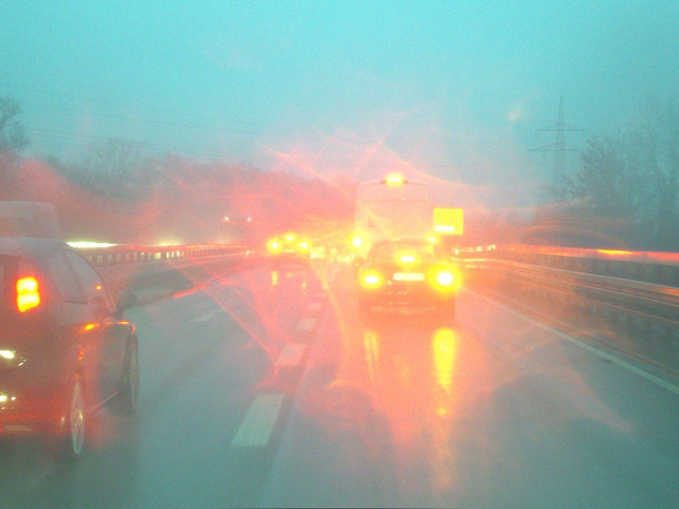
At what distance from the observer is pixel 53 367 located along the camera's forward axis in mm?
7686

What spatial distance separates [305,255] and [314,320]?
41.3 m

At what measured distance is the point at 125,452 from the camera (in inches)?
378

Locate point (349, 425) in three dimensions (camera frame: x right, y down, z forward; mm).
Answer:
(74, 1331, 11403)

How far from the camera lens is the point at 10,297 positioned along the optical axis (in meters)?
7.87

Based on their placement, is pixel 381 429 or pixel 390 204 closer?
pixel 381 429

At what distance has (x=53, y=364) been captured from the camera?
7.70 m

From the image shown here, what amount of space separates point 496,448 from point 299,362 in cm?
683

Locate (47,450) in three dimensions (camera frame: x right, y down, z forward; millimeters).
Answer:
(-1594, 1060, 7922)

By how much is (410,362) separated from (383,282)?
1416 millimetres

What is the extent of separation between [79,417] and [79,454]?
49cm

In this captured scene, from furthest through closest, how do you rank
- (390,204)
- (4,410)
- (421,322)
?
(390,204), (421,322), (4,410)

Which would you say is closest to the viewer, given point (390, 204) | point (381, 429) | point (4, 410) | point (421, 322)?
point (4, 410)

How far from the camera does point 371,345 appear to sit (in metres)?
24.1

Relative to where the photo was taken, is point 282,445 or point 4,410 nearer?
point 4,410

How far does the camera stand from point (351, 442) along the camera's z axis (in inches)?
412

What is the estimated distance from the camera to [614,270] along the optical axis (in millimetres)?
24822

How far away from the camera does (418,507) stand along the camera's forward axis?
8041 mm

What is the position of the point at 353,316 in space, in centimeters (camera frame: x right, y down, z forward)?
(23, 102, 2410)

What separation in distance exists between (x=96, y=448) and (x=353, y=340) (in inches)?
630

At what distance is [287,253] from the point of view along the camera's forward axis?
65627 millimetres

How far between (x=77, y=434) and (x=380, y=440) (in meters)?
3.32

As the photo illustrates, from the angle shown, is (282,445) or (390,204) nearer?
(282,445)
